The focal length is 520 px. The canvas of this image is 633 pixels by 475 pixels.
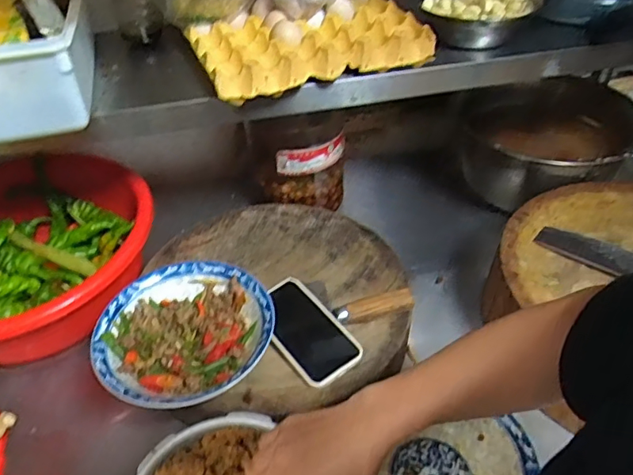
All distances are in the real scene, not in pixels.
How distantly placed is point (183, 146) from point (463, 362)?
2.472ft

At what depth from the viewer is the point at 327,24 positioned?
74.2 cm

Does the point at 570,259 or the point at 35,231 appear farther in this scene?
the point at 35,231

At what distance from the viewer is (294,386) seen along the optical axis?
0.609m

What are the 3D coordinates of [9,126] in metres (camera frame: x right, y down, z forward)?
(-0.352, -0.127, 0.588)

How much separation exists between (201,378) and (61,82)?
0.364 meters

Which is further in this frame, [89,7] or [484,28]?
[89,7]

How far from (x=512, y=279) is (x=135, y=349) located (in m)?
0.482

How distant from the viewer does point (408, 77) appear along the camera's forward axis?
2.330 ft

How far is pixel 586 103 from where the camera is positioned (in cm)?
106.6

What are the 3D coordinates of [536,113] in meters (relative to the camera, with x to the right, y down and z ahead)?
(0.441, -0.247, 1.073)

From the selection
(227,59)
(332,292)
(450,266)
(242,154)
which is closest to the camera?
(227,59)

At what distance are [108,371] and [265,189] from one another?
1.465ft

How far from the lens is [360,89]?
0.711 meters

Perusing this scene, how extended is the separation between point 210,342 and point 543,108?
826 millimetres

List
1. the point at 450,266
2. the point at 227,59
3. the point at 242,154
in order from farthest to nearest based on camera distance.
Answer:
1. the point at 242,154
2. the point at 450,266
3. the point at 227,59

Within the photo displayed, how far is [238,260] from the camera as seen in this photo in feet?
2.590

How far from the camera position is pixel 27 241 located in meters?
0.797

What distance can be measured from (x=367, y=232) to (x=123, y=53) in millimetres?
466

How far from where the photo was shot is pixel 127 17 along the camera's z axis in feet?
2.620

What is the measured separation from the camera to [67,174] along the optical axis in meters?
1.013

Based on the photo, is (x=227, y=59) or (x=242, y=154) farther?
(x=242, y=154)

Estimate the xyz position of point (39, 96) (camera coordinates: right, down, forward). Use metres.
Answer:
(-0.309, -0.156, 0.574)
